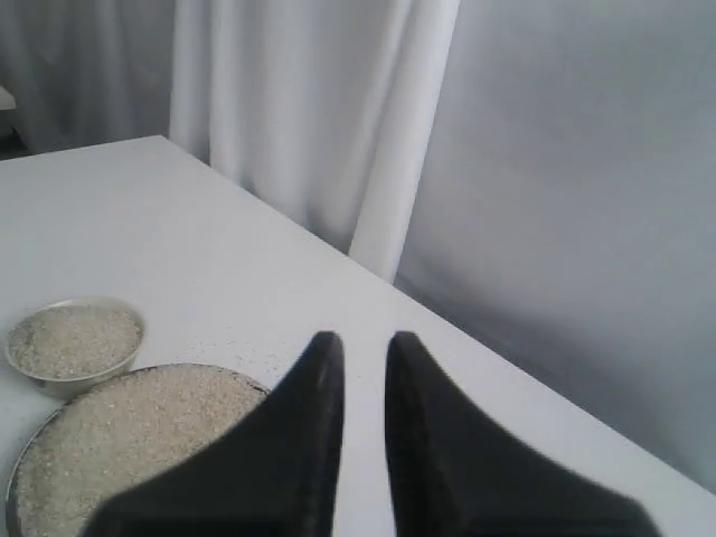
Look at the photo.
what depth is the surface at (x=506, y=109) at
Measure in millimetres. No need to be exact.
That's 648 millimetres.
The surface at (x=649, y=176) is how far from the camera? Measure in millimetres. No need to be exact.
I'd estimate 562 millimetres.
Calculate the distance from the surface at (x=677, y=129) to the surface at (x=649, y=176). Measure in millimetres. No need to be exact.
About 53 millimetres, straight-line.
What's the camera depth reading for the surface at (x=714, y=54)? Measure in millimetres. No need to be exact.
490 millimetres, roughly.
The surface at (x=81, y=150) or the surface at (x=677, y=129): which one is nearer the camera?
I'd say the surface at (x=677, y=129).
